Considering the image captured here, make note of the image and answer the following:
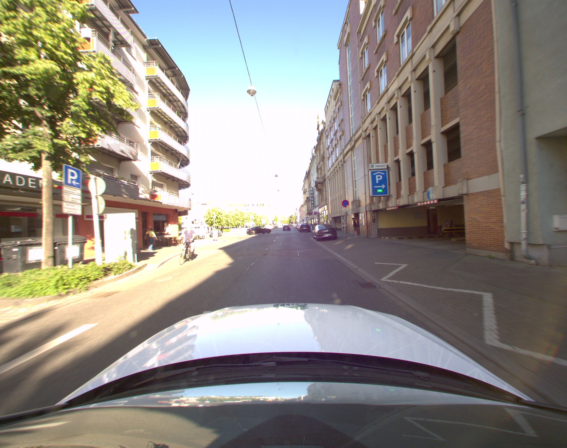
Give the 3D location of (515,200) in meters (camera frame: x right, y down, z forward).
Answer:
(6.27, -0.61, 5.84)

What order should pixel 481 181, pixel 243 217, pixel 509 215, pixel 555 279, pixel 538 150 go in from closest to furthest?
pixel 555 279
pixel 538 150
pixel 509 215
pixel 481 181
pixel 243 217

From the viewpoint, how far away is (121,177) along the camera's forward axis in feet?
52.0

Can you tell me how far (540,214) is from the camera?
5351mm

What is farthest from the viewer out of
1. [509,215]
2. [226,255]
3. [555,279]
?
[226,255]

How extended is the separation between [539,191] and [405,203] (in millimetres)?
6106

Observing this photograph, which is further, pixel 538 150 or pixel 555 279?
pixel 538 150

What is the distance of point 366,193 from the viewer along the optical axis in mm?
17385

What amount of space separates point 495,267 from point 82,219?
19417 millimetres

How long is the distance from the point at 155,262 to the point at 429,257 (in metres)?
11.7

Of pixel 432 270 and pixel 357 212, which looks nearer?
pixel 432 270

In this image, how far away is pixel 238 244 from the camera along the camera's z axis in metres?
18.5

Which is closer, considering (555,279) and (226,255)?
(555,279)

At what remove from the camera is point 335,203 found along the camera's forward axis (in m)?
28.8

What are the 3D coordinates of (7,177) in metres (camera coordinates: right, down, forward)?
(-11.20, -1.78, 8.48)

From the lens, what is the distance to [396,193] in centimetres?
1279

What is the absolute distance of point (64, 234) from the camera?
11814 millimetres

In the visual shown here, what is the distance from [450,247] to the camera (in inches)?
361

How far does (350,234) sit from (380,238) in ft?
20.6

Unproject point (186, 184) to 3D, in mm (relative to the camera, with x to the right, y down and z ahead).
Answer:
(-11999, -4530, 25127)

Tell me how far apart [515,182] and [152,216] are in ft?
75.5

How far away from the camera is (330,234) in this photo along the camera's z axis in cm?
1779

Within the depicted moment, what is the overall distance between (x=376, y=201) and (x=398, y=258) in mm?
8212
